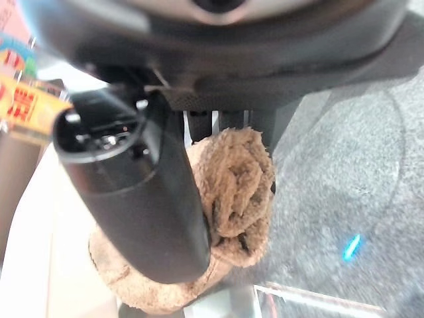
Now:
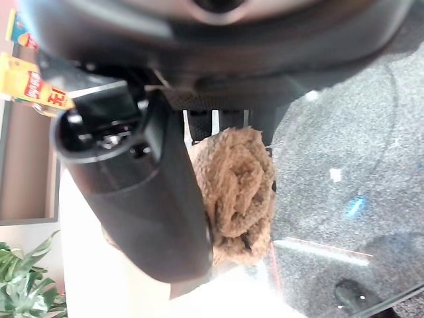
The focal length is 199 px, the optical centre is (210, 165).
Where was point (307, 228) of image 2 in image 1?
[317, 278]
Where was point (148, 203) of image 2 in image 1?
on the gripper
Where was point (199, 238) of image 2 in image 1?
moved
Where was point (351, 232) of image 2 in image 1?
[372, 282]
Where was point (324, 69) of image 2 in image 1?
on the gripper
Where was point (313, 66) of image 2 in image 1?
on the gripper
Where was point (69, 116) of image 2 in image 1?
on the gripper
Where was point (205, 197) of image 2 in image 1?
moved
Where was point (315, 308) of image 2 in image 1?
out of view
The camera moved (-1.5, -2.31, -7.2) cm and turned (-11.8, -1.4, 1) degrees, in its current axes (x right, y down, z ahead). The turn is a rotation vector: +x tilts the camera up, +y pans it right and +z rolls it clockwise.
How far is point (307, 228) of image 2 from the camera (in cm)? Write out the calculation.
Match in image 1: (317, 278)
Lens distortion: small
With the camera's turn undone = (317, 278) rotated by (11.8, 1.4, -1) degrees = (315, 228)
Shift in x = 315 − 307 = 8 px, too small to triangulate
Estimated depth ≈ 56.6 cm
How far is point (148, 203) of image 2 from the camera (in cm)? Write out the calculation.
Match in image 1: it moves with the camera, so can't triangulate
Estimated depth ≈ 6.7 cm
